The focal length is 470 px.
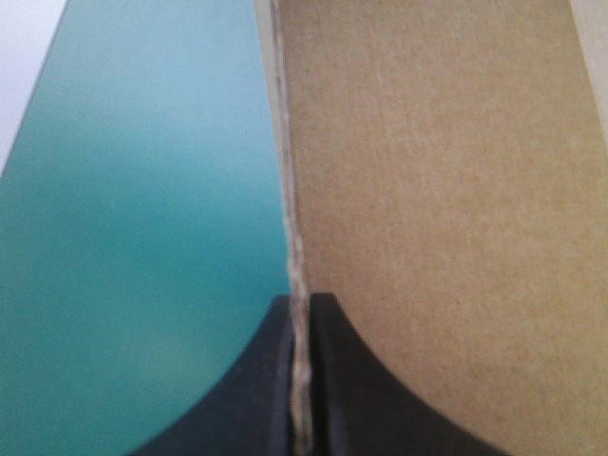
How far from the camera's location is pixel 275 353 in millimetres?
87

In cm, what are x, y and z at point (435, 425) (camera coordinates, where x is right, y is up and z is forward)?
(1.8, -3.0, 6.4)

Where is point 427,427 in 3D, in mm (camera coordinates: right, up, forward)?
(17, -30, 64)

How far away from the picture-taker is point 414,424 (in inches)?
2.54

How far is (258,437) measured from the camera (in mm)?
62

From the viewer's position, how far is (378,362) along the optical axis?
0.084m

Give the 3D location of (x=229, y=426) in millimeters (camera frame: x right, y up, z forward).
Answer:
(-10, -31, 65)

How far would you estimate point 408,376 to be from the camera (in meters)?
0.160

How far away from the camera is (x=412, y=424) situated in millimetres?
65

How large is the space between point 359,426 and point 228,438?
0.018 meters

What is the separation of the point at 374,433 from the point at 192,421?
0.026m

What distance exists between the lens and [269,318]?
10.1cm

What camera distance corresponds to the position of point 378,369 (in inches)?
3.21

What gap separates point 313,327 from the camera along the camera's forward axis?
0.326ft
